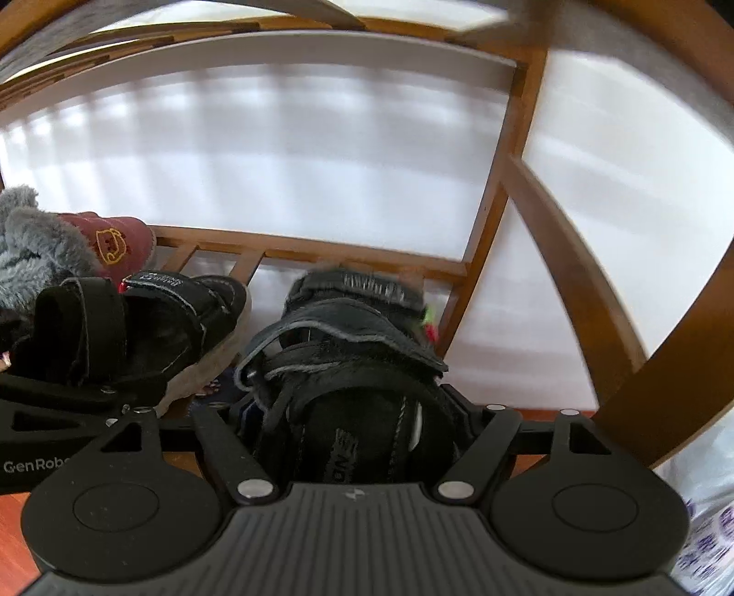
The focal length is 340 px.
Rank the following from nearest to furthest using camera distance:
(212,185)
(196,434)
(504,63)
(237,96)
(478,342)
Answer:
1. (196,434)
2. (504,63)
3. (237,96)
4. (212,185)
5. (478,342)

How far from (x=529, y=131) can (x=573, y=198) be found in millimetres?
75

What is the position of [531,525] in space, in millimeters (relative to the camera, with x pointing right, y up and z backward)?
(29, -36, -43)

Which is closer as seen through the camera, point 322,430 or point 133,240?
point 322,430

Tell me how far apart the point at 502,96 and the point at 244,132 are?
20.3 centimetres

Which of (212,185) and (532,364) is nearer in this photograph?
(212,185)

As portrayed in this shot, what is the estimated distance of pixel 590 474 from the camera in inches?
2.06

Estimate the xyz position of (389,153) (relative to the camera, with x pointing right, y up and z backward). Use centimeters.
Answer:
(2.6, 11.9, -24.6)

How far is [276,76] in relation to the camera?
0.687ft

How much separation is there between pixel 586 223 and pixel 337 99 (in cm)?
24.1

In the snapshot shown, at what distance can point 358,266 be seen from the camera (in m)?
0.295

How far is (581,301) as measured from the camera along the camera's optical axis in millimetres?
118

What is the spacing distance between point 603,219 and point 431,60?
208 mm

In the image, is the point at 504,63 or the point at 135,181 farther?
the point at 135,181

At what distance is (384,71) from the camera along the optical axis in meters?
0.201

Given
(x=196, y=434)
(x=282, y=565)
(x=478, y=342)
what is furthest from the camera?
(x=478, y=342)

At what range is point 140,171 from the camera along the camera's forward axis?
27.1cm

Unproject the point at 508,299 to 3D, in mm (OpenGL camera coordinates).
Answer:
(158, 8, -330)

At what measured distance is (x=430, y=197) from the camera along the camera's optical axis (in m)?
0.267

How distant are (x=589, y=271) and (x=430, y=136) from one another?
16.8 cm

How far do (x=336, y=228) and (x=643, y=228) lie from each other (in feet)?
1.017

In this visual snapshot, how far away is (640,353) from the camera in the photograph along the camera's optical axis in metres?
0.083

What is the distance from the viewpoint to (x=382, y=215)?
28.4 cm
